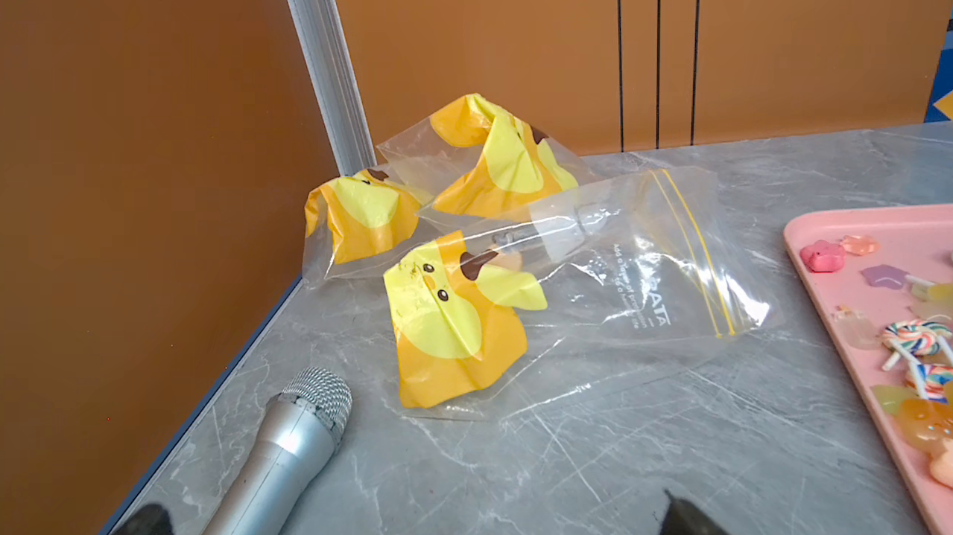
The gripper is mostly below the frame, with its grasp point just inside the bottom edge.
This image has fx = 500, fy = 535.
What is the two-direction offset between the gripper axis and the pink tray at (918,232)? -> 0.344 m to the right, then 0.060 m down
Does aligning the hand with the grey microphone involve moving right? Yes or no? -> no
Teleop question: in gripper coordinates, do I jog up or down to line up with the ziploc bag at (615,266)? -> down
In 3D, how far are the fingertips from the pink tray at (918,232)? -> 0.428 m
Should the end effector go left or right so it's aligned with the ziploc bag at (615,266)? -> right
